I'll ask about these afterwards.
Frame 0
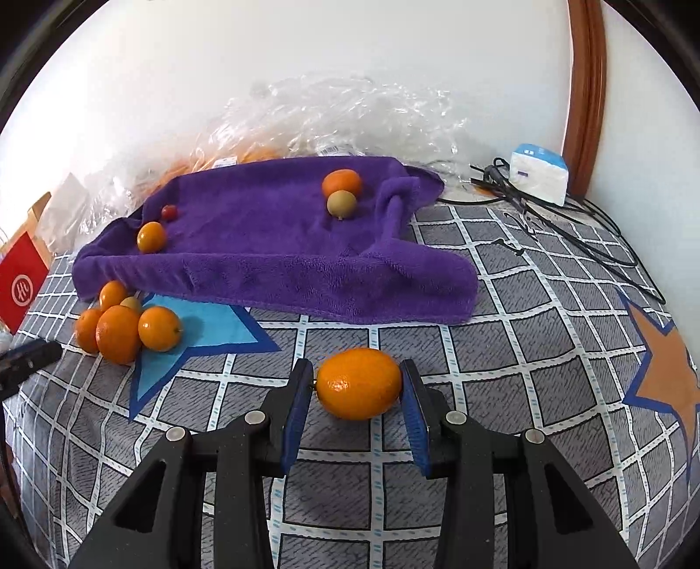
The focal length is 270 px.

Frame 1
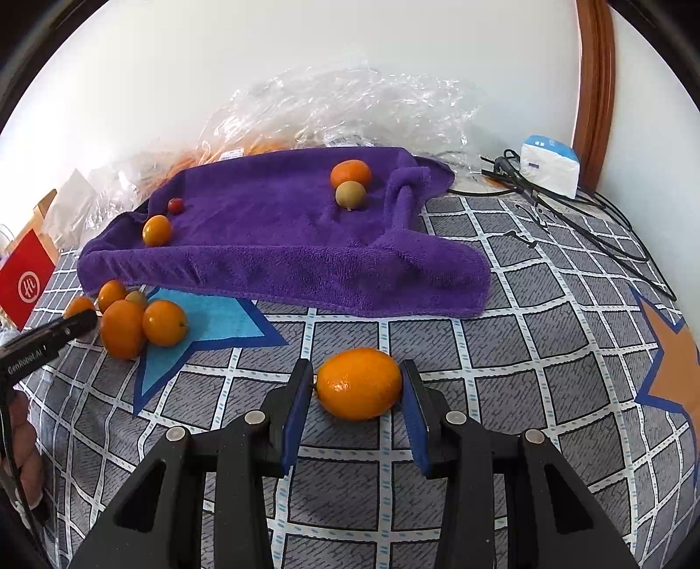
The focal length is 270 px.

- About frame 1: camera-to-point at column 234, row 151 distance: 0.336m
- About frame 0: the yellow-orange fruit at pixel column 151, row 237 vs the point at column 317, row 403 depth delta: 0.084m
